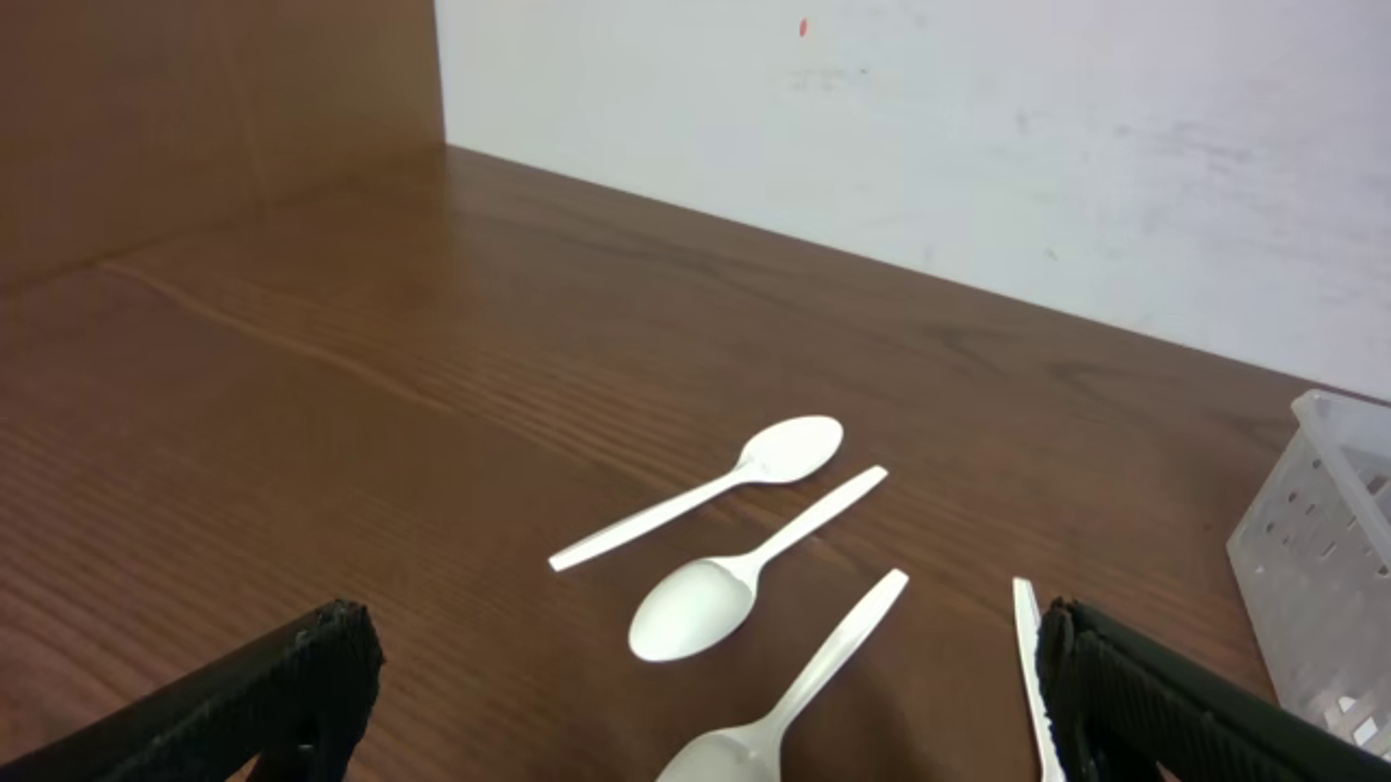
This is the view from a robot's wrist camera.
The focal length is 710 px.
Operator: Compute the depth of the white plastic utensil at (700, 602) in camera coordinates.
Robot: 29.2 centimetres
